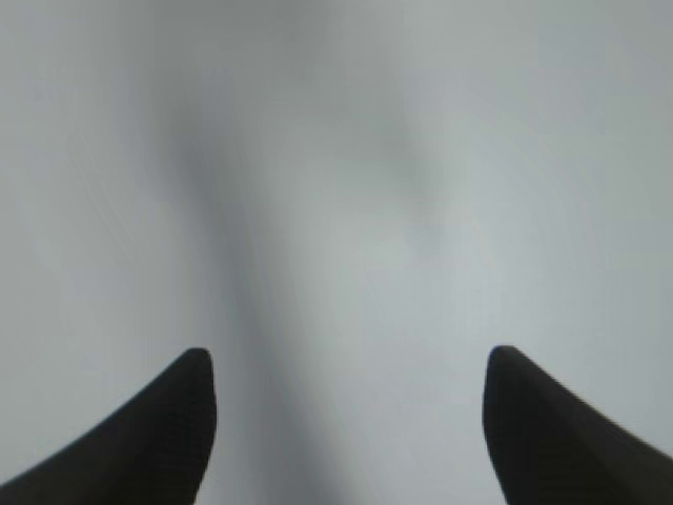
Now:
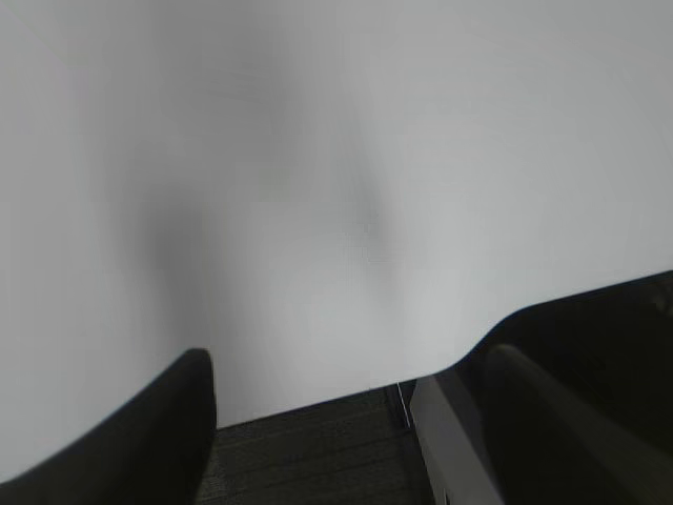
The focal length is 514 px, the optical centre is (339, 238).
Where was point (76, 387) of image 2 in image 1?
out of view
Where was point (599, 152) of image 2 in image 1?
hidden
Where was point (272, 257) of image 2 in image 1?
out of view
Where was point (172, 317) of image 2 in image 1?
out of view
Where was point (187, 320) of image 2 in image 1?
out of view
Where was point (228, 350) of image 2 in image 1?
out of view
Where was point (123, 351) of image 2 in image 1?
out of view
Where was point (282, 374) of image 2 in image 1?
out of view
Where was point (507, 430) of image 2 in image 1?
on the gripper
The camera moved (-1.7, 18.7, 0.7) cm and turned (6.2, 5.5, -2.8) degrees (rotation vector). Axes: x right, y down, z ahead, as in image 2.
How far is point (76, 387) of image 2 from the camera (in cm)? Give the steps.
Same point in image 1: out of view, so can't triangulate
Depth: about 29.5 cm
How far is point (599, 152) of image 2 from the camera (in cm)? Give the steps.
Same point in image 1: hidden, so can't triangulate
Depth: about 26.0 cm
